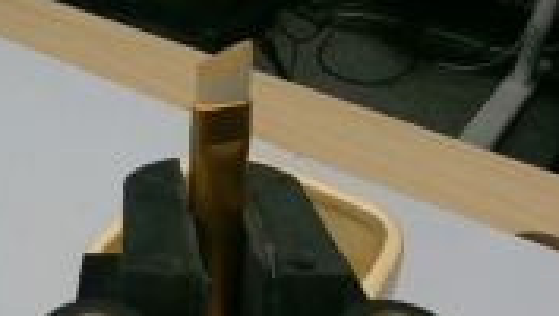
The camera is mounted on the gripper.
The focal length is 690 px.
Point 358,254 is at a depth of 244 mm.
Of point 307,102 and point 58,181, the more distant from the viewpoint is point 307,102.
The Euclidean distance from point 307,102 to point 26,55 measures 218 mm.
